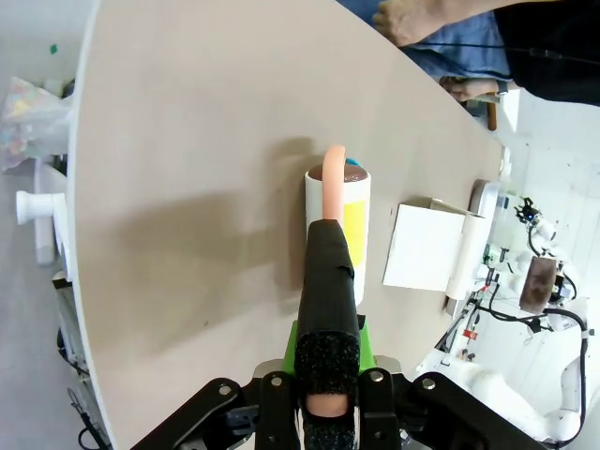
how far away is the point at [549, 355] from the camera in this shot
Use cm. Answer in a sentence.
Its depth is about 291.5 cm.

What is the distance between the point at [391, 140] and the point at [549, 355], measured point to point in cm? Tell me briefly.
Approximately 404.3 cm.

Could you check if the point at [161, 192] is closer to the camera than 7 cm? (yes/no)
No.

